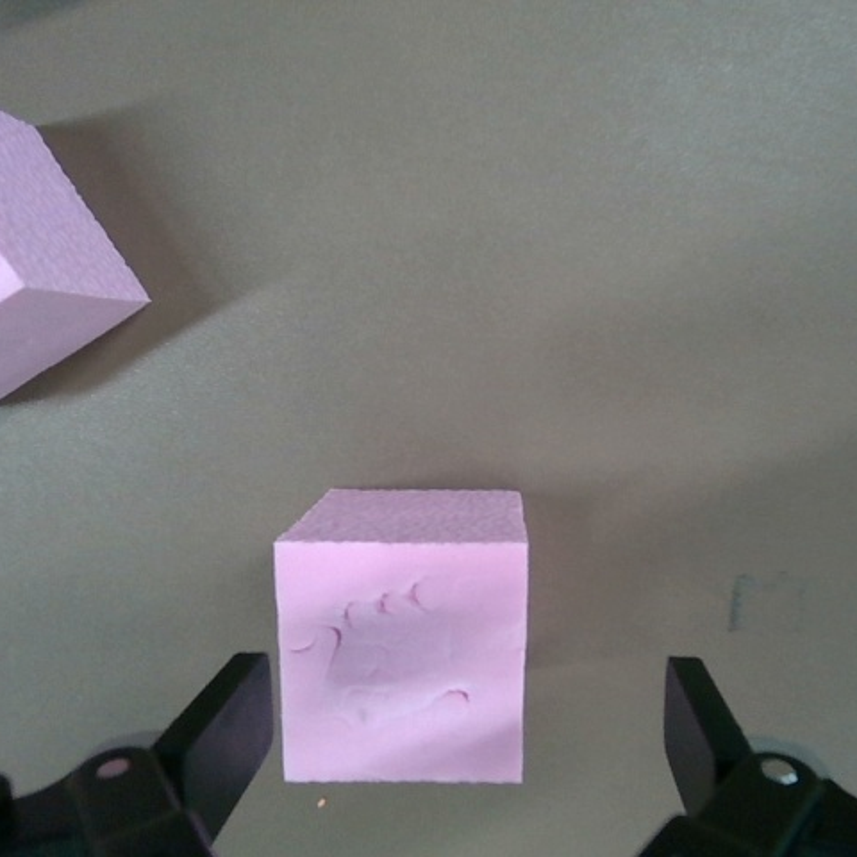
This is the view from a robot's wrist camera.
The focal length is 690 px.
> Looking at the picture, what's the actual width of the pink block seen at (x=400, y=584)?
[A] 56 centimetres [B] 26 centimetres [C] 6 centimetres [D] 12 centimetres
C
> What's the camera depth reading for the pink block seen at (x=400, y=584)?
[A] 7 centimetres [B] 16 centimetres
B
